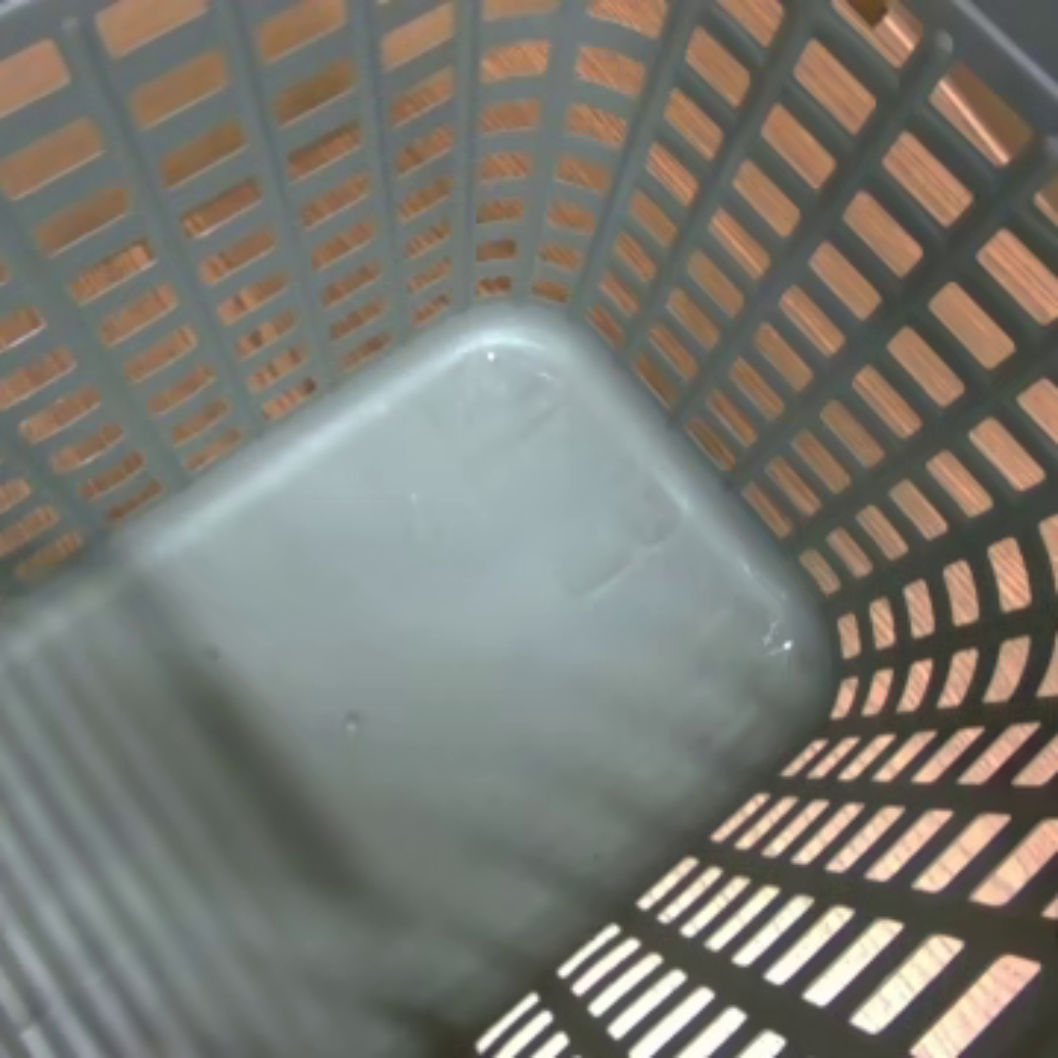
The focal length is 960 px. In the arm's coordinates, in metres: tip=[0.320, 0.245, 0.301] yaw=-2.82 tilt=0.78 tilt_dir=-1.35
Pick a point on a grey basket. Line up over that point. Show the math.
Grey basket: at (445, 592)
Going straight down, the gripper lands at: (422, 853)
Error right in the image: about 0.005 m
Error up in the image: about 0.102 m
Image right, in the arm's axes = (cos(yaw), sin(yaw)) = (cos(-2.82), sin(-2.82)) = (-0.949, -0.316)
Image up, in the arm's axes = (-sin(yaw), cos(yaw)) = (0.316, -0.949)
Move = error right * image right + error up * image up = 0.005 * (-0.949, -0.316) + 0.102 * (0.316, -0.949) = (0.027, -0.098) m
Target = tip + move = (0.320, 0.245) + (0.027, -0.098) = (0.347, 0.147) m
Distance to move = sqrt(0.027^2 + (-0.098)^2) = 0.102 m
Lined up before the move (within 0.02 m)? 0.102 >= 0.02, so no
